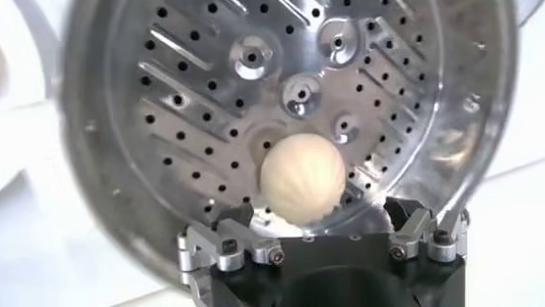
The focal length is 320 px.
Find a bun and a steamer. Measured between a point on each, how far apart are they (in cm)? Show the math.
Bun: pixel (301, 181), depth ≈ 23.4 cm
Steamer: pixel (282, 74), depth ≈ 25.0 cm
Difference across the image ≈ 8.1 cm
Depth difference = 25.0 − 23.4 = 1.6 cm
Straight-line distance = √(difference across the image² + depth difference²) = √(8.1² + 1.6²) = 8.3 cm
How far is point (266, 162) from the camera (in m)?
0.253
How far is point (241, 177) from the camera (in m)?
0.268
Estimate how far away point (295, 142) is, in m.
0.250
